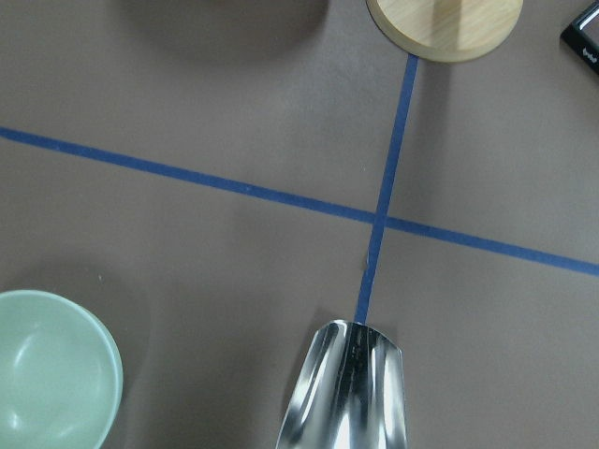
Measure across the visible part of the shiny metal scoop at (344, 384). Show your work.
Real size ≈ 8.7 cm
Endpoints: (297, 384), (402, 384)
Size in the image = 402 - 297 = 105 px
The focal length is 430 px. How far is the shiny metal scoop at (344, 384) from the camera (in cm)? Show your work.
Depth = focal length × real size / size in the image = 430 × 8.7 / 105 = 35.6 cm
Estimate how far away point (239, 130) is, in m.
0.386
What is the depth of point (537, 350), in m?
0.365
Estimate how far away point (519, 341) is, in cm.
36.6
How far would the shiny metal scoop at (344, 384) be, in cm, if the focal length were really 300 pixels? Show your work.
Depth = focal length × real size / size in the image = 300 × 8.7 / 105 = 24.9 cm
